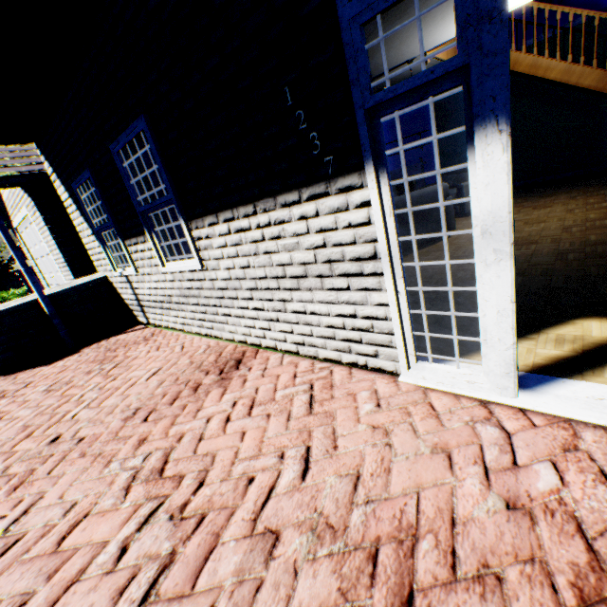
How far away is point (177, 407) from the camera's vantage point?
2.82 metres

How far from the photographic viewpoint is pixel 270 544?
4.87 ft

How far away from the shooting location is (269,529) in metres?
1.56

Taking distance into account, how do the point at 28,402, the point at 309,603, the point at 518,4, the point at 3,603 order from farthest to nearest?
the point at 518,4
the point at 28,402
the point at 3,603
the point at 309,603

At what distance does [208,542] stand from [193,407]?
4.37 feet

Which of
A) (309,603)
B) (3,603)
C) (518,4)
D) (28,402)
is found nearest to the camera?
(309,603)

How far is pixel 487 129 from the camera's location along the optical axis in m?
1.39

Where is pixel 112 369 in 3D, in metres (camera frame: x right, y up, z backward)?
(-2.54, -0.88, -4.03)

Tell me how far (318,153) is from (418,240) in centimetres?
388

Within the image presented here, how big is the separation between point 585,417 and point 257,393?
2229 mm

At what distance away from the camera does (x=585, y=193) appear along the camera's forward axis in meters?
6.17

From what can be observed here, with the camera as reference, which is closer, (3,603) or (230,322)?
(3,603)

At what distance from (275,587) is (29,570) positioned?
1.42 metres

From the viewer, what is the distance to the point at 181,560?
152 centimetres

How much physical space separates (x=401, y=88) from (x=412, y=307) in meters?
2.27

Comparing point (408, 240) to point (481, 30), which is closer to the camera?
point (481, 30)

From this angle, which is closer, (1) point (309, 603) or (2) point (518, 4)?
(1) point (309, 603)

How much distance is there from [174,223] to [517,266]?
4.38 m

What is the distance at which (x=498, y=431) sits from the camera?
179 centimetres

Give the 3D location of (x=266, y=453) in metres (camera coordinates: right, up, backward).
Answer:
(-0.25, -1.01, -2.04)

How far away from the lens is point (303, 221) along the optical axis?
2.31 meters

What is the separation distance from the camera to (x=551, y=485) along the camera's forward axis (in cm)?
145

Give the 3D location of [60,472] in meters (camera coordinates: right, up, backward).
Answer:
(-1.88, -1.31, -2.34)
